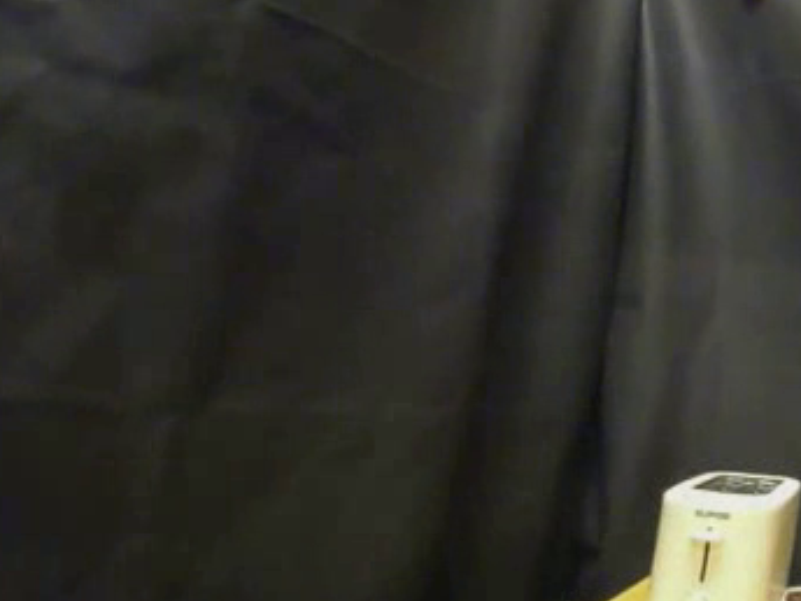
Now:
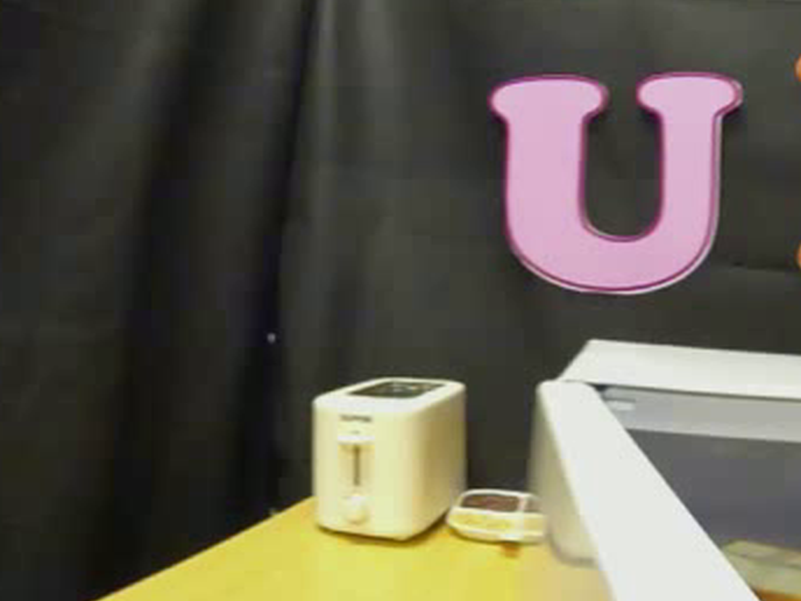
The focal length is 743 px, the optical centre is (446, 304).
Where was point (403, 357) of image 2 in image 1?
[732, 451]
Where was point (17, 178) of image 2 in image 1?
[372, 243]
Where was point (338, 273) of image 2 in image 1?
[669, 363]
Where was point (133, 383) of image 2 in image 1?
[468, 468]
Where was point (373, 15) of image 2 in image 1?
[703, 90]
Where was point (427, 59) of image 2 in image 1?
[757, 139]
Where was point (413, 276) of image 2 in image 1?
[745, 367]
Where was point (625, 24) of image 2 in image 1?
out of view
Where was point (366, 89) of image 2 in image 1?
[702, 168]
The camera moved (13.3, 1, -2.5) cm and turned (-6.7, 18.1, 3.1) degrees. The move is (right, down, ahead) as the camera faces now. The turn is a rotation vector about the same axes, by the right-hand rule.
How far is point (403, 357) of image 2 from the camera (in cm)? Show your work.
In image 1: (732, 451)
Lens distortion: too large to triangulate
Depth ~ 97.3 cm
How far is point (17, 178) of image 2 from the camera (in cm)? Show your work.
In image 1: (372, 243)
Lens distortion: too large to triangulate
Depth ~ 59.4 cm
